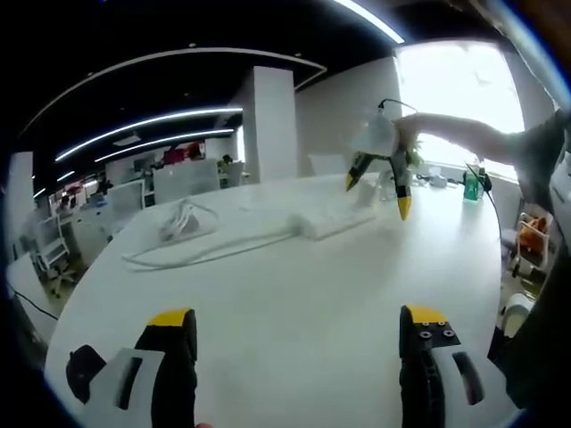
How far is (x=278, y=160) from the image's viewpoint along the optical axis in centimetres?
315.8

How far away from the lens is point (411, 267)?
0.207 meters

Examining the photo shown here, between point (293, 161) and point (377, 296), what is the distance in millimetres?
3338

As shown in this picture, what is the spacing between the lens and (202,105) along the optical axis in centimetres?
352.1

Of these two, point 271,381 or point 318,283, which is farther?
point 318,283

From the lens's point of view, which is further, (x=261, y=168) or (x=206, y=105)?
(x=206, y=105)

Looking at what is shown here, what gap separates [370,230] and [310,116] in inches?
139.36

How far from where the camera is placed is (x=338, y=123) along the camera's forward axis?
2.760 metres

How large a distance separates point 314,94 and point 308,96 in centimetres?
19.6

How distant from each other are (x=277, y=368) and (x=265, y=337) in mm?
32

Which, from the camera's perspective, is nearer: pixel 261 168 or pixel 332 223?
pixel 332 223

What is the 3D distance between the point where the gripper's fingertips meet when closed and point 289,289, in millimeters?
73

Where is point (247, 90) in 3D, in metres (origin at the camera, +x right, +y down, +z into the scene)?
(-0.801, -2.358, 2.812)

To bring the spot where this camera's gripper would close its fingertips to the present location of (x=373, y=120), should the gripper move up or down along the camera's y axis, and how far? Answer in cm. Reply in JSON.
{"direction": "up", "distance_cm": 21.6}

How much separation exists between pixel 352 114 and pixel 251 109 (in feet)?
5.606

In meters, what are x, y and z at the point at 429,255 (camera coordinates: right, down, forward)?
(0.211, 0.055, 0.228)

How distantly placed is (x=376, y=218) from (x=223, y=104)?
4751 mm

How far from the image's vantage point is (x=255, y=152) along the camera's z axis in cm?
297.0

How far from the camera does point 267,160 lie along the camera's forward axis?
3043 millimetres

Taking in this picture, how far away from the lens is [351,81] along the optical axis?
7.528 feet

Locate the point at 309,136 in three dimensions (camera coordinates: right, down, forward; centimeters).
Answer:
(34.7, -160.4, 343.0)

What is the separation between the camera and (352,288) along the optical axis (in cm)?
18.7

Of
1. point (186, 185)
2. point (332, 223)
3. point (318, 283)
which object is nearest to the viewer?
point (318, 283)

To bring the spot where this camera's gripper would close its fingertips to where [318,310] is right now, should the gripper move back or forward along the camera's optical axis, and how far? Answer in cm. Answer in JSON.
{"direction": "forward", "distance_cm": 3.6}

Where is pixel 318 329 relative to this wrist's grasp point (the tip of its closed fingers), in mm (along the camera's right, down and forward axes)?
(26, 42, 14)

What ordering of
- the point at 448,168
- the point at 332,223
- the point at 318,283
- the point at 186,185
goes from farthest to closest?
the point at 448,168 → the point at 186,185 → the point at 332,223 → the point at 318,283

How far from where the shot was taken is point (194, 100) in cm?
317.0
